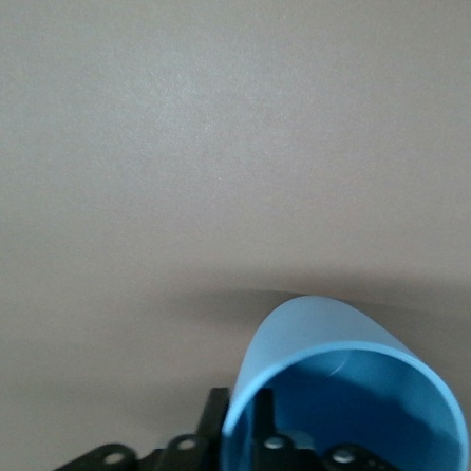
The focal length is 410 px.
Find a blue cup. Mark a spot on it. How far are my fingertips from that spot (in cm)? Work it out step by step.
Where the fingertips would meet: pixel (240, 412), depth ≈ 16.4 cm
Blue cup: pixel (349, 385), depth ≈ 21.5 cm
Forward = object depth - fingertip depth = 21.5 - 16.4 = 5.1 cm
Right of the fingertips ≈ 5.4 cm
Down from the fingertips ≈ 0.5 cm
Total distance = √(forward² + right² + down²) = √(5.1² + 5.4² + 0.5²) = 7.4 cm
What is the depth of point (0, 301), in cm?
23.3
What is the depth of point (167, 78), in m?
0.213
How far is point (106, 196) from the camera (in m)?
0.223
